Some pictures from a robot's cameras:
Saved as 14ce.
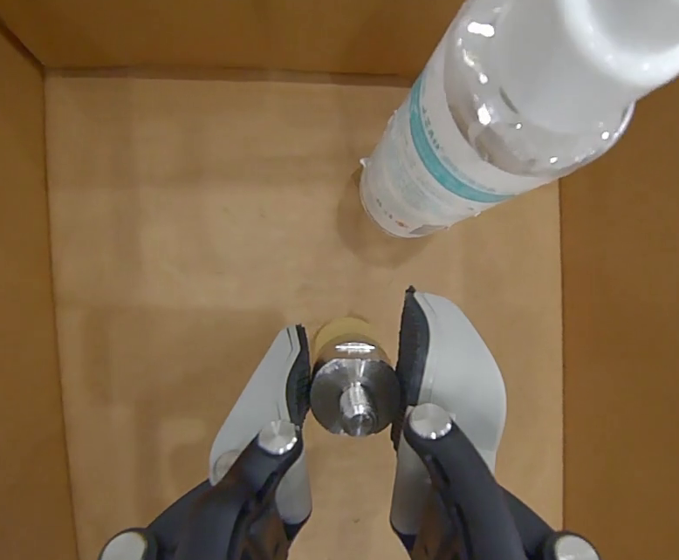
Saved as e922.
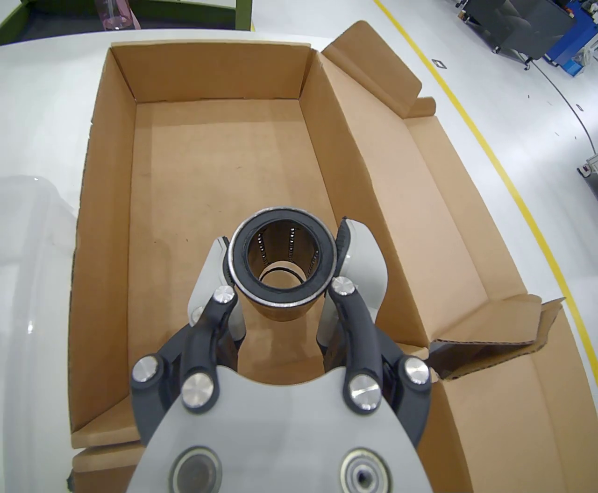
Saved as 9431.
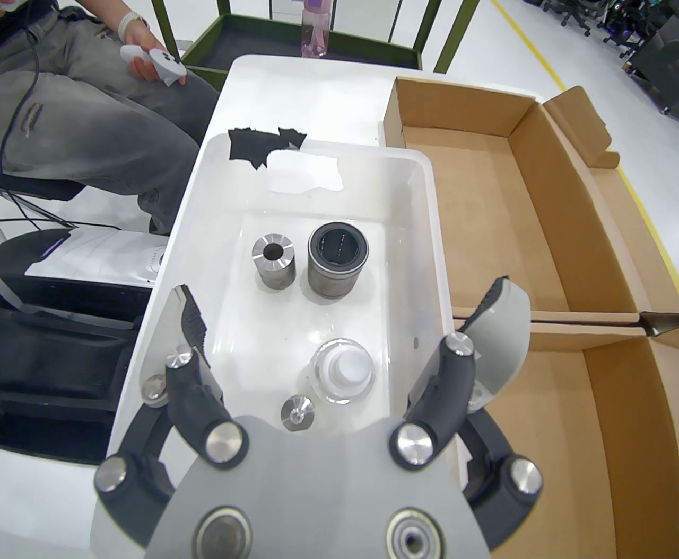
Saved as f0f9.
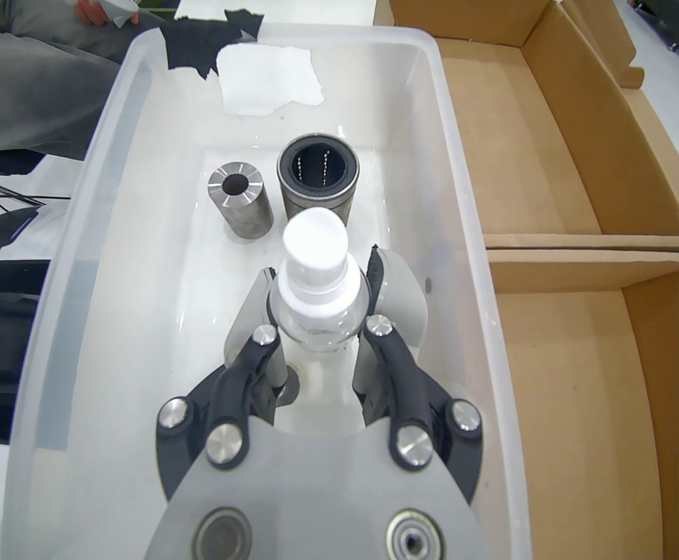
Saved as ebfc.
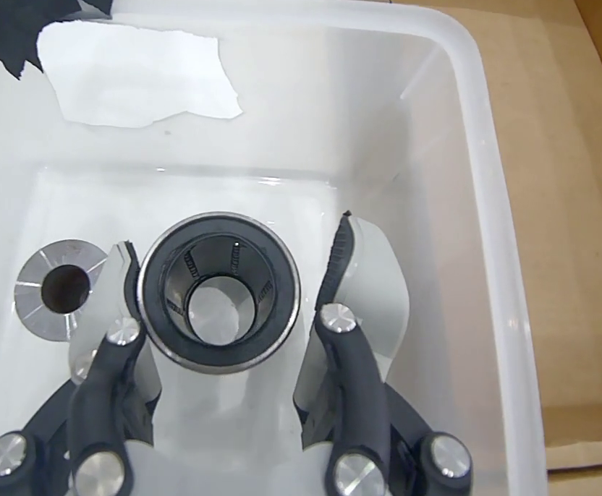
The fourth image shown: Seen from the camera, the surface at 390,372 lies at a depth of 0.074 metres.
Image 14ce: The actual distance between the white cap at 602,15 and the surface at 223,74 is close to 0.143 metres.
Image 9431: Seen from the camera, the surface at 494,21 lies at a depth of 2.155 metres.
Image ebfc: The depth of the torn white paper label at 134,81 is 0.127 metres.
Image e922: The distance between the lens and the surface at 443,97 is 1.521 metres.
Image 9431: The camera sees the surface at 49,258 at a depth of 0.500 metres.
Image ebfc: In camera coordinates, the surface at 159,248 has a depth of 0.105 metres.
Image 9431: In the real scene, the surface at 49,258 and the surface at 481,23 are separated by 3.348 metres, point to point.
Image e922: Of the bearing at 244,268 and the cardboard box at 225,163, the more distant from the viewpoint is the cardboard box.
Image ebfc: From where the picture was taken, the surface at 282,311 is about 0.108 metres away.
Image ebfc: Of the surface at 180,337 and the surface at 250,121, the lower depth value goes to the surface at 180,337.
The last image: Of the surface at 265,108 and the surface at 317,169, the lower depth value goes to the surface at 265,108.
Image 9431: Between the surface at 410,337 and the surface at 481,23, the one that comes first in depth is the surface at 410,337.
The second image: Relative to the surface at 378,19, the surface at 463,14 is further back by 0.627 metres.
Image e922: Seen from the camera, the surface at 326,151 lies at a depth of 0.246 metres.
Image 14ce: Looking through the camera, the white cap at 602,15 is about 0.057 metres away.
